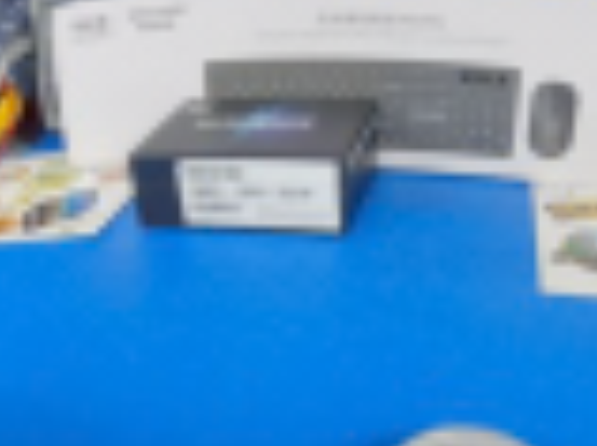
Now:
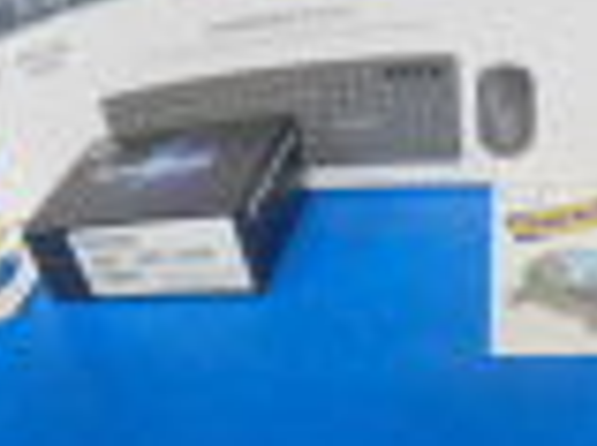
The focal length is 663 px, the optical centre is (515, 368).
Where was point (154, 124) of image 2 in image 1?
[253, 92]
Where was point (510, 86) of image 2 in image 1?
[558, 101]
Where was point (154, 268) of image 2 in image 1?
[253, 202]
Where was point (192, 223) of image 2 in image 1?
[300, 164]
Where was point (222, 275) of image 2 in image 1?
[315, 216]
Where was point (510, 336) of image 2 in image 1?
[555, 281]
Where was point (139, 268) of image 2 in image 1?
[238, 200]
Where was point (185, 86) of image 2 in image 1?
[286, 64]
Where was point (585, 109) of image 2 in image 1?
out of view
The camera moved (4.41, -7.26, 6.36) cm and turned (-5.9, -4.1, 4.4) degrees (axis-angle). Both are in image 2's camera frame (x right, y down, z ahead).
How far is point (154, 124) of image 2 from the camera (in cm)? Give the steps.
In image 1: (253, 92)
Lens distortion: too large to triangulate
Depth ≈ 32.9 cm
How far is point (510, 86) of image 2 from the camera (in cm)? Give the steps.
In image 1: (558, 101)
Lens distortion: too large to triangulate
Depth ≈ 32.1 cm
